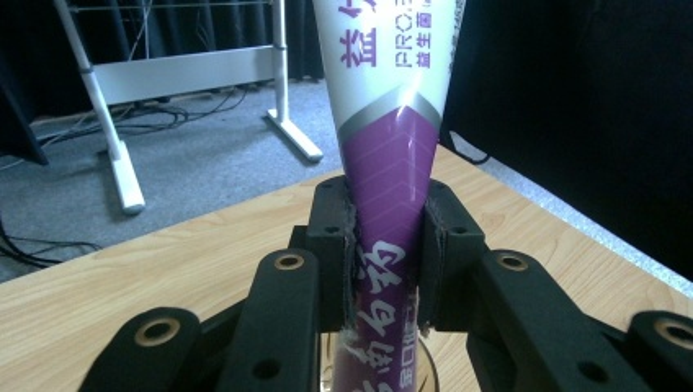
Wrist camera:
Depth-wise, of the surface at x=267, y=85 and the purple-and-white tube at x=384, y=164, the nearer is the purple-and-white tube at x=384, y=164.
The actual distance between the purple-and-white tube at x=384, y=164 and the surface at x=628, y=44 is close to 1.145 meters.
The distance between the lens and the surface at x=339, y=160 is 1.542 meters.
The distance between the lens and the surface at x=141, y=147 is 1.519 meters.
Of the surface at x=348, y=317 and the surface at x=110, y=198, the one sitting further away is the surface at x=110, y=198.
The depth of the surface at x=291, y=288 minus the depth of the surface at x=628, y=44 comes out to -0.833 meters.
